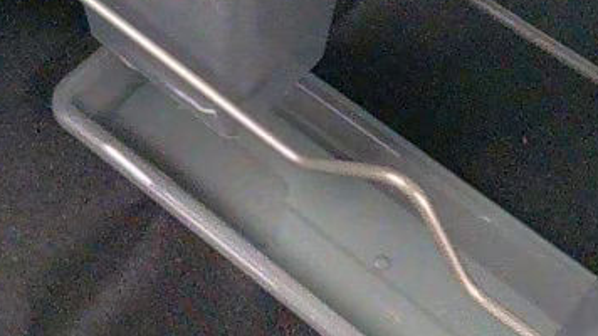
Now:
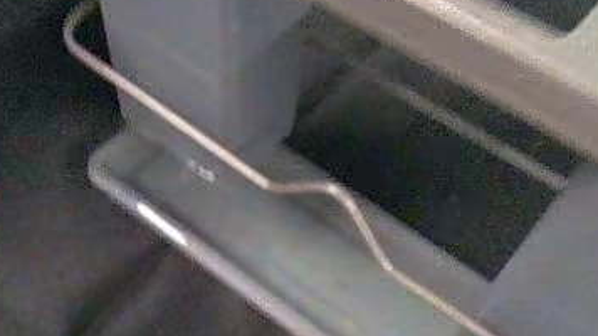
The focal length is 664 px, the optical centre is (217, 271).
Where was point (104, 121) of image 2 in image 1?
[75, 31]
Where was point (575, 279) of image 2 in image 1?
out of view
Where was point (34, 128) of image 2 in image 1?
out of view
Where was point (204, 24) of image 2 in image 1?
out of view
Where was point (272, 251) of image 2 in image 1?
[292, 213]
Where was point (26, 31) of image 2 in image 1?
out of view
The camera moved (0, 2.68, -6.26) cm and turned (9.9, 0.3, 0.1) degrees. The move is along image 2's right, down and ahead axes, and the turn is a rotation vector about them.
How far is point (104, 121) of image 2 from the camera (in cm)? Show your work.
Same point in image 1: (75, 31)
Lens distortion: small
Corrected for the turn = (75, 31) rotated by (-9.9, -0.3, -0.1) degrees = (78, 154)
Shift in y = 154 - 121 = 33 px
Pixels from centre = 154 - 271 = -117 px
Depth = (focal length * move down - pixels from centre * move ahead) / shift = (664 * 2.68 - (-117) * (-6.26)) / 33 = (1779.52 - 732.42) / 33 = 1047.1 / 33 = 31.7 cm
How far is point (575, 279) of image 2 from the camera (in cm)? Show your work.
Same point in image 1: out of view, so can't triangulate
Depth ≈ 15.8 cm
